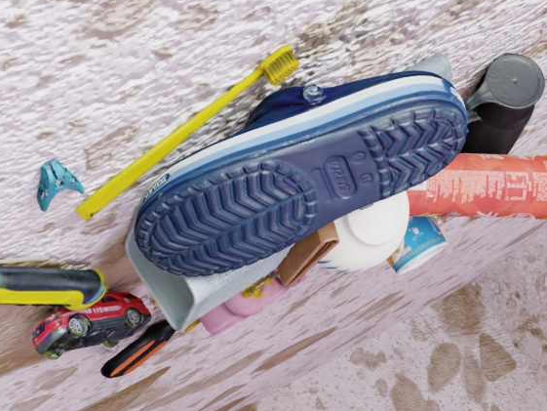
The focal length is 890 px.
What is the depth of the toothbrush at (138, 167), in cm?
60.4
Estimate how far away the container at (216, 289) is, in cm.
74.4
